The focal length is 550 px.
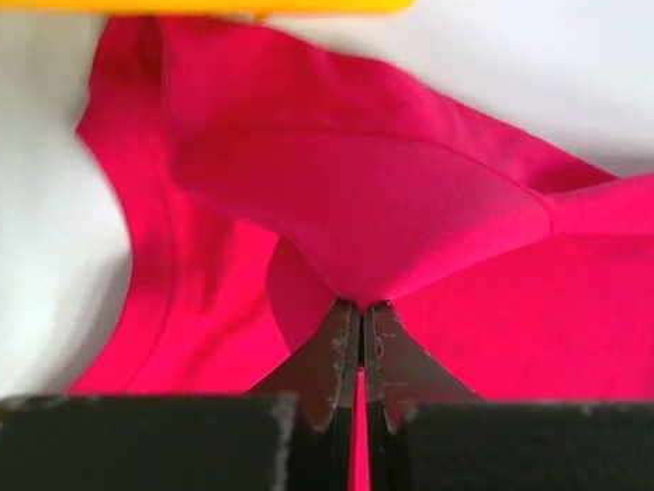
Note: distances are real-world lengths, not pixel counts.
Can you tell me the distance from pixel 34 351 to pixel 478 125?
277mm

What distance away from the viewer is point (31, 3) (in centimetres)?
17.1

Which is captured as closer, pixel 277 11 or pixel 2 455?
pixel 2 455

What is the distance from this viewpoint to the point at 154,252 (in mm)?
262

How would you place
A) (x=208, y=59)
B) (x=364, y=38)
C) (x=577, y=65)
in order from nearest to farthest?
1. (x=208, y=59)
2. (x=364, y=38)
3. (x=577, y=65)

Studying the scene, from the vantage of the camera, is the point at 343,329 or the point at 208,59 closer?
the point at 343,329

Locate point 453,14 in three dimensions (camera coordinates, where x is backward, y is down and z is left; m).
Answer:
(-0.326, -0.143, -0.078)

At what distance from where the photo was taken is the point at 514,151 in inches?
14.37

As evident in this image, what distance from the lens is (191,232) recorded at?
0.874 ft

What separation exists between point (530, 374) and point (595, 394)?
98 millimetres

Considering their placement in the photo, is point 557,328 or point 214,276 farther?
point 557,328

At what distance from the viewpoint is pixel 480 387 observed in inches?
15.75

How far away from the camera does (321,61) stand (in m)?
0.281

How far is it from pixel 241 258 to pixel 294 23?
0.123 m

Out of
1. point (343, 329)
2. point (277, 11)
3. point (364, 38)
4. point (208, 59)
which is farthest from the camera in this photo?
point (364, 38)

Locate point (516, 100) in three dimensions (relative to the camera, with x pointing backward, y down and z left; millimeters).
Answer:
(-366, -102, -131)

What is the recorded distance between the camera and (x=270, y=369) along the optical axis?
29.7cm

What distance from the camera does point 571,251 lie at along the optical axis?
0.423 m

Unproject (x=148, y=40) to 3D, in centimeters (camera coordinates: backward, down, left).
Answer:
(-24.4, -9.2, 7.9)

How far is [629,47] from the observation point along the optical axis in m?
0.417

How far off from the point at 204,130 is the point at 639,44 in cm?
37.7

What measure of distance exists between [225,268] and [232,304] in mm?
20

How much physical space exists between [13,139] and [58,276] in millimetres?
61
